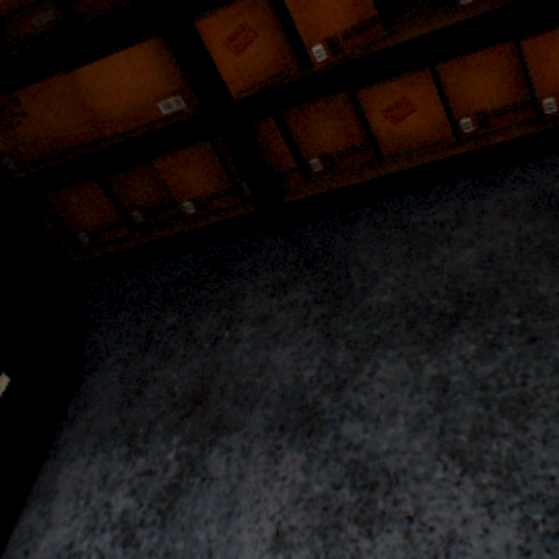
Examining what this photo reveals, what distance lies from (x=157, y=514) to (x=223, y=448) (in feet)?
0.70

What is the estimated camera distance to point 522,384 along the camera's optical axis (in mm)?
1571

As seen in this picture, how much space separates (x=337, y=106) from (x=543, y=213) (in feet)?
2.29

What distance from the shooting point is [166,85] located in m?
2.07

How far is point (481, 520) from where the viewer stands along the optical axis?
141 centimetres

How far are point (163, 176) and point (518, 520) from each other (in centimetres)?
154

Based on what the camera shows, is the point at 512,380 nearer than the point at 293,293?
Yes

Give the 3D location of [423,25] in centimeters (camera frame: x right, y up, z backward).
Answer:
(43, 75, -184)

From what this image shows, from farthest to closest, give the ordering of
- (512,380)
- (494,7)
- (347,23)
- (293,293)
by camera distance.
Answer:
(293,293) > (347,23) > (494,7) > (512,380)

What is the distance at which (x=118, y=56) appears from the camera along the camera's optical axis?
202 cm

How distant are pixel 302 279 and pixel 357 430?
1.96 ft

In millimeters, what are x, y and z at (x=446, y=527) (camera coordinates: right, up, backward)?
(320, -455, -1435)

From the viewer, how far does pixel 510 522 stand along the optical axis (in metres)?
1.39

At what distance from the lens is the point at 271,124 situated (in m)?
2.17

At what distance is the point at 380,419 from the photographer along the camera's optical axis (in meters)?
1.67

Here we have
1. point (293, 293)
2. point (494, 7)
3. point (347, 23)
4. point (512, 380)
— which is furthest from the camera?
point (293, 293)

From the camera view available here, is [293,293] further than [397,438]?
Yes

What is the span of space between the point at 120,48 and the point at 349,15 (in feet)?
2.42

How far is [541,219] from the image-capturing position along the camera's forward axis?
1.89 metres

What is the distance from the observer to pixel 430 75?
195 centimetres

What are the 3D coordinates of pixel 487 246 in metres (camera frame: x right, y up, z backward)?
(0.58, 0.11, -1.90)

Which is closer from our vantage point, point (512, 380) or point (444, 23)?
point (512, 380)

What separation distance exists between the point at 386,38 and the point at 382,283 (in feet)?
2.39
